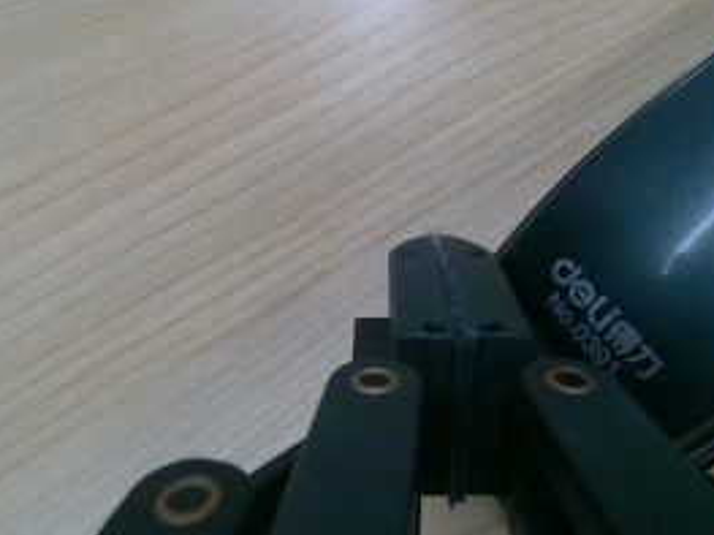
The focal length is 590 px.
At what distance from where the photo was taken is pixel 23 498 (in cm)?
12.7

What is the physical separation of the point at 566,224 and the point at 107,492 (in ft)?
0.35

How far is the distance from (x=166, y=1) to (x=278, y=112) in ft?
0.23

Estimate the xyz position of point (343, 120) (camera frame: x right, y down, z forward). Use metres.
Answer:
(-0.004, -0.043, 0.172)

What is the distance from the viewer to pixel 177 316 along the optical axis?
14.5 centimetres

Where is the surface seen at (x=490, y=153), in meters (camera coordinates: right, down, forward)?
(0.037, -0.032, 0.162)

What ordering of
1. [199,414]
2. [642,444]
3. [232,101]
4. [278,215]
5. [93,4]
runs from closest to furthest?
[642,444], [199,414], [278,215], [232,101], [93,4]

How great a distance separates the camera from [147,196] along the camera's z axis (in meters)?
0.16

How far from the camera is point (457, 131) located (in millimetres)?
167

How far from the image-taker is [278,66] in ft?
0.61

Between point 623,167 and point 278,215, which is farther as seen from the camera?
point 278,215

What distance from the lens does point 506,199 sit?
155 mm

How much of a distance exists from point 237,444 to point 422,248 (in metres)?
0.06

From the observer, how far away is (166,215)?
0.16 m

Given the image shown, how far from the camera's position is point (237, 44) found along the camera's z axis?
7.55 inches

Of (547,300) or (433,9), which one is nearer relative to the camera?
(547,300)

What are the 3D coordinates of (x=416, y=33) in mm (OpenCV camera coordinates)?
(19, -76, 188)

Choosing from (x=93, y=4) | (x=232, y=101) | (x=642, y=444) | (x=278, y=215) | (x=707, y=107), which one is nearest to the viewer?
(x=642, y=444)

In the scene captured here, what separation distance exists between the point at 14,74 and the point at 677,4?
0.22m

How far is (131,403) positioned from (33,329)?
0.03m

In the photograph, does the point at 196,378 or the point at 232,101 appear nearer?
the point at 196,378

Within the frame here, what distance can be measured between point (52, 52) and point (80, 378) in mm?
118

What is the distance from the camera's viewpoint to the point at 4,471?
0.428 feet
